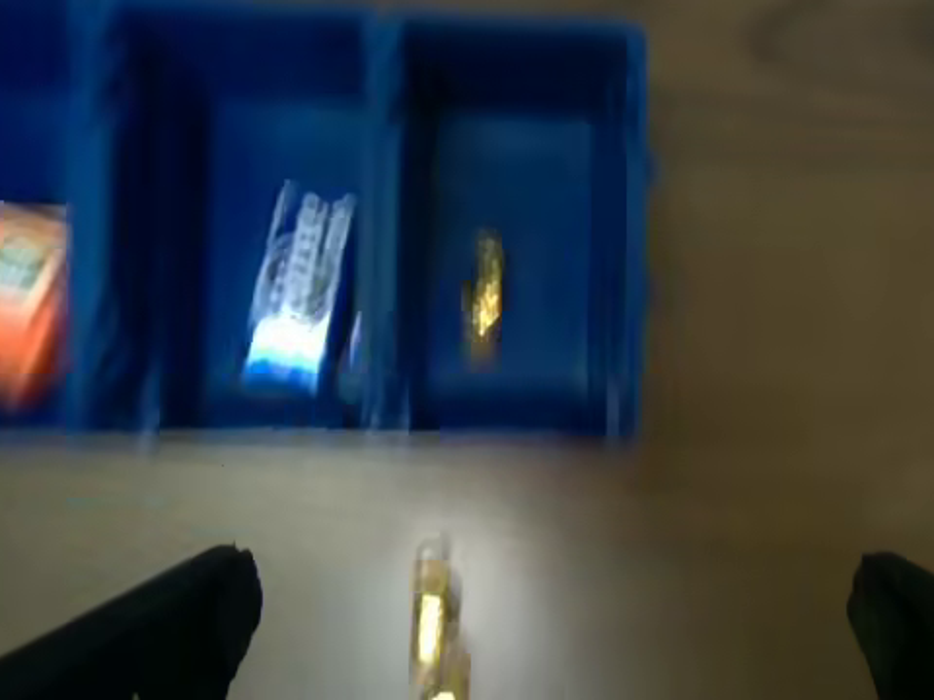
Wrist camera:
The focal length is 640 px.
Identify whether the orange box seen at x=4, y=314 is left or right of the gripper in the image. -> left
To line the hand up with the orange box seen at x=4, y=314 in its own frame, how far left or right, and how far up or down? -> 21.3 centimetres to the left, 2.5 centimetres down
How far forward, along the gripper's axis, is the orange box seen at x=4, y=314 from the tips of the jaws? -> 14.1 centimetres
